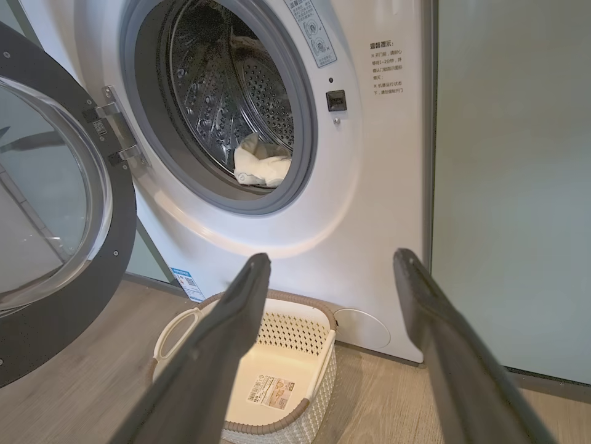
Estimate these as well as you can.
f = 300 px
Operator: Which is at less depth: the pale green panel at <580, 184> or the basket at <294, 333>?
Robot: the pale green panel
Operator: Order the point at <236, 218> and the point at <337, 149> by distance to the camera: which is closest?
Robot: the point at <337, 149>
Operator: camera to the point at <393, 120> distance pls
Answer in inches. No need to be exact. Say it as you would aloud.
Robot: twelve inches
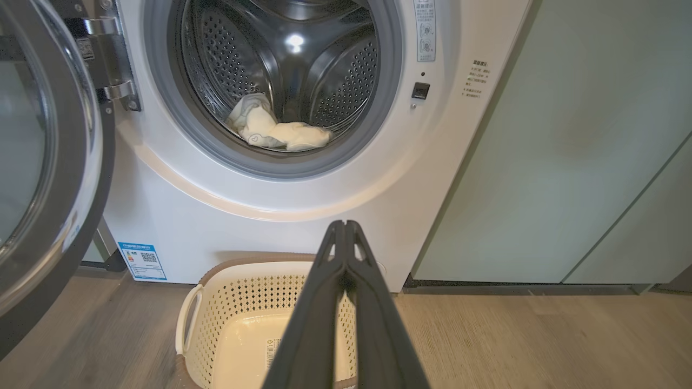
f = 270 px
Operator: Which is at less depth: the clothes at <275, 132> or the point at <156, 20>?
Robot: the point at <156, 20>
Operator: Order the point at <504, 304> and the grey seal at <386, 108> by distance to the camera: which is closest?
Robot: the grey seal at <386, 108>
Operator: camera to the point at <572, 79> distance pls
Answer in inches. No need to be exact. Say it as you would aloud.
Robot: fourteen inches
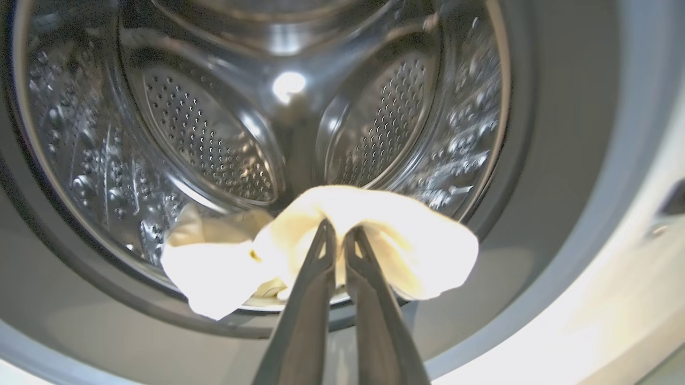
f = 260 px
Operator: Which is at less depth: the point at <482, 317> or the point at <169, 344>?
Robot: the point at <482, 317>
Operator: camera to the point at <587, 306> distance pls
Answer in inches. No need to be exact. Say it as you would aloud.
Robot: five inches
